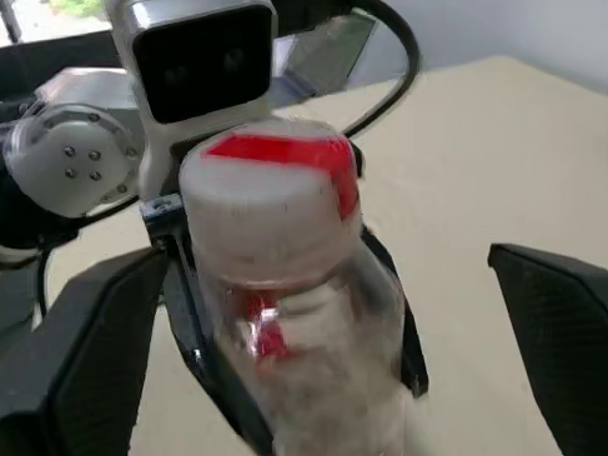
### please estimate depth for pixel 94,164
23.8 centimeters

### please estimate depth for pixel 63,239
27.7 centimeters

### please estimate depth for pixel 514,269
9.7 centimeters

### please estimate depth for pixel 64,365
6.0 centimeters

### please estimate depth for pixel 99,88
23.7 centimeters

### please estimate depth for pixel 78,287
7.5 centimeters

